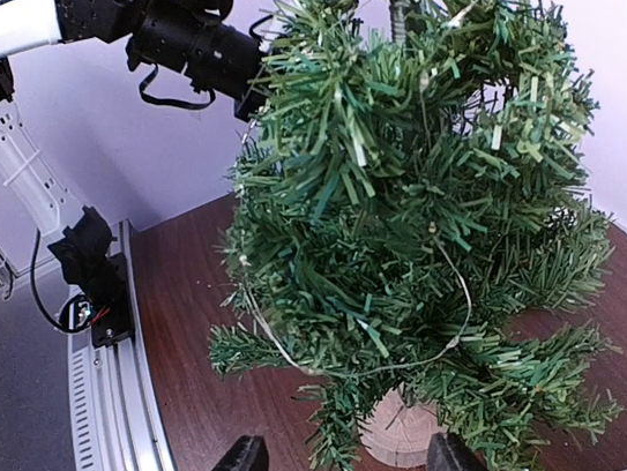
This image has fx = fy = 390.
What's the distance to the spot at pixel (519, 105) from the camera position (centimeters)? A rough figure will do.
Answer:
10 cm from the camera.
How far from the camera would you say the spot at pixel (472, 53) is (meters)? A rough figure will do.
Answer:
It's about 0.11 m away.
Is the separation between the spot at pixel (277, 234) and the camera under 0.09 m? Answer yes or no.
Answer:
No.
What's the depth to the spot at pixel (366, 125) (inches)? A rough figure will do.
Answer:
The spot at pixel (366, 125) sits about 4 in away.
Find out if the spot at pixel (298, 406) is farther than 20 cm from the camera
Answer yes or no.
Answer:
Yes.
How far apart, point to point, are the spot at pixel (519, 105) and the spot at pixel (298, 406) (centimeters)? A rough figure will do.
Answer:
That's roughly 37 cm.
